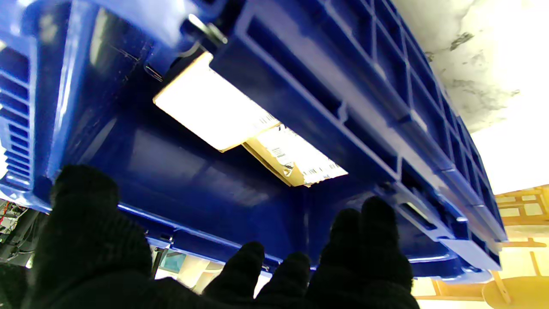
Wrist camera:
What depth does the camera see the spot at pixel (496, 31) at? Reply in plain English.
It's roughly 16.6 centimetres from the lens.
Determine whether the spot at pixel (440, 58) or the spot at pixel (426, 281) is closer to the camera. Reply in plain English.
It looks like the spot at pixel (440, 58) is nearer.
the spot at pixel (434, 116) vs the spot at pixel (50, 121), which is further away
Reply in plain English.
The spot at pixel (434, 116), I'd say.
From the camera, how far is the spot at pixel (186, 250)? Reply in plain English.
The camera is 21.2 centimetres from the spot at pixel (186, 250).
